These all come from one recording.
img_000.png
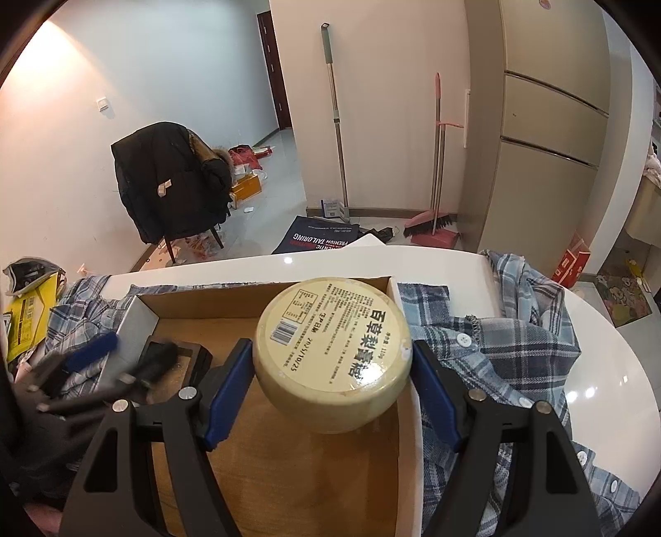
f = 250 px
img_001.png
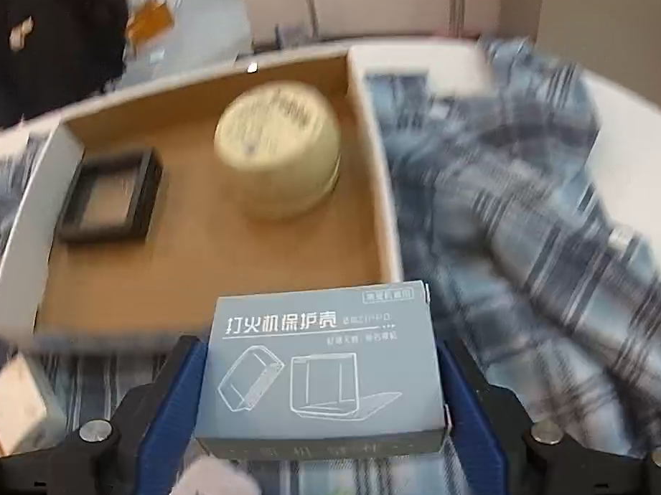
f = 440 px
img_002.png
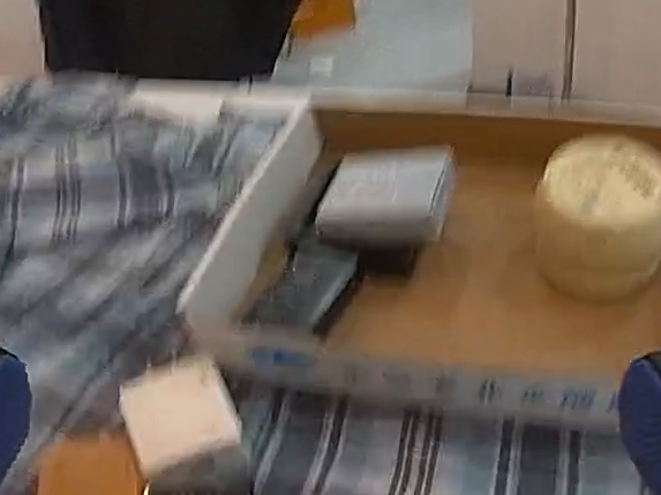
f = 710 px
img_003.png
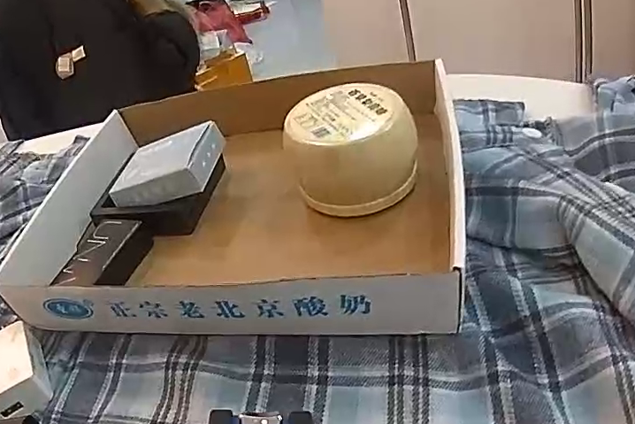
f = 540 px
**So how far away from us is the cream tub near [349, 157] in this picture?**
~10.3 inches

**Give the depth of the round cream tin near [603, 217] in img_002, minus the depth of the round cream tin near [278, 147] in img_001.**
3.0 inches

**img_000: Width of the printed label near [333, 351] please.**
~2.2 inches

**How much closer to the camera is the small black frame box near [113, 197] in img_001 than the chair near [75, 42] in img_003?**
40.8 inches

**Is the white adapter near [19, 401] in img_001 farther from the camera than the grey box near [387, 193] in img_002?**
Nope

